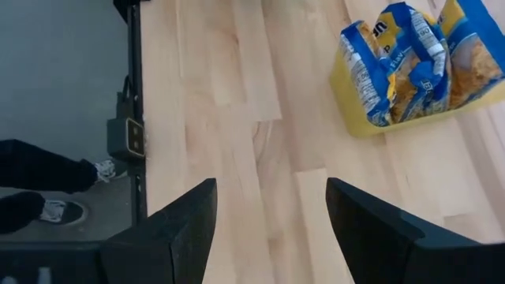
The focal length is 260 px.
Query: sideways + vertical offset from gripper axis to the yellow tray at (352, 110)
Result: 122 mm to the right; 20 mm down
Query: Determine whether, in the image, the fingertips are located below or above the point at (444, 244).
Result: above
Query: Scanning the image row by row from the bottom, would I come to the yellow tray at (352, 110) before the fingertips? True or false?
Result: false
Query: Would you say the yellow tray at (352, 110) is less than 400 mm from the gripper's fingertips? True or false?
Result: true
